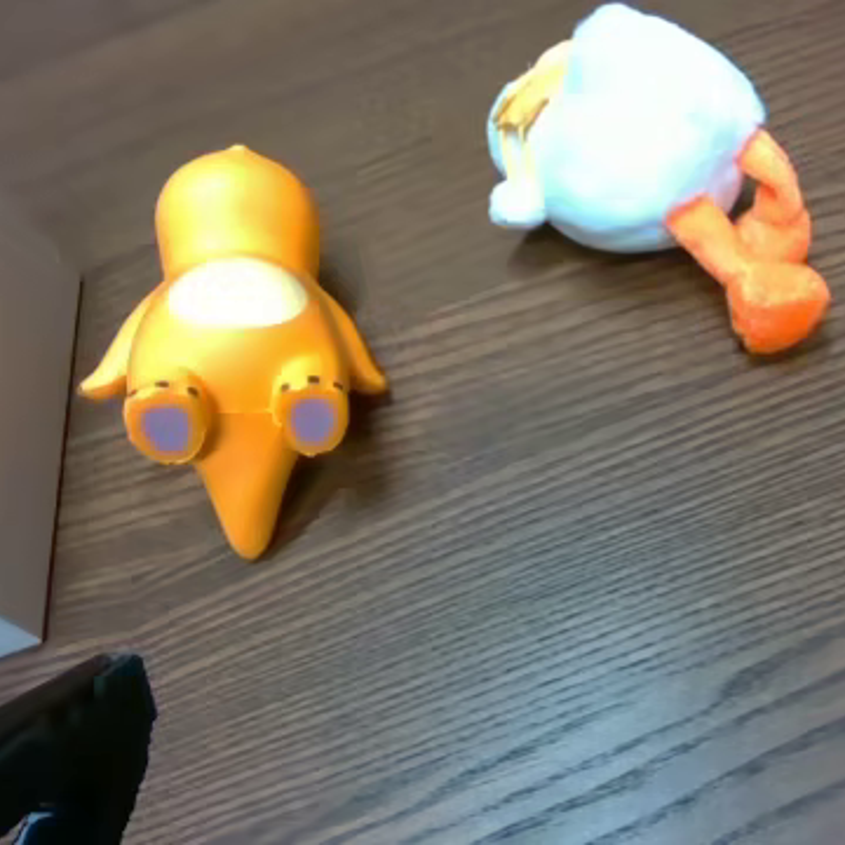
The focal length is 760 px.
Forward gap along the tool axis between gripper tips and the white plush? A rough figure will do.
19 centimetres
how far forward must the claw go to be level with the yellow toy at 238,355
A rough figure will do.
14 centimetres
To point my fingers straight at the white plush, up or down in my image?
up
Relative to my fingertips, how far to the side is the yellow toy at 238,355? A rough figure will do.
left by 8 centimetres
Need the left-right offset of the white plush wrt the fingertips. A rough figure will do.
right by 5 centimetres
